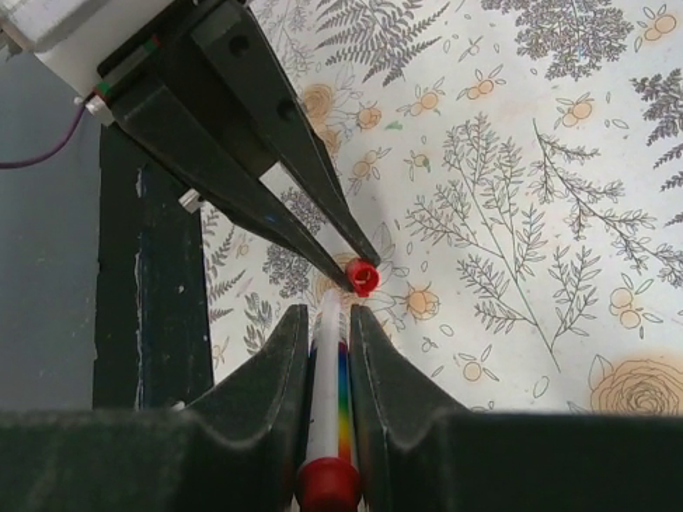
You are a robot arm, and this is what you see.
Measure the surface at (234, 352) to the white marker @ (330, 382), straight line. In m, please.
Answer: 0.261 metres.
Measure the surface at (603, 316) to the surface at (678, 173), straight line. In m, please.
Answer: 0.076 metres.
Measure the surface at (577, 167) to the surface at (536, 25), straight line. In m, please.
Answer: 0.101 metres.
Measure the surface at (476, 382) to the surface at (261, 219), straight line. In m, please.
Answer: 0.132 metres.
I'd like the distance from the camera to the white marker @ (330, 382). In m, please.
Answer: 0.111 metres.
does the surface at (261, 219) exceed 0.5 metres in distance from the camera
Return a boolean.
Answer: False
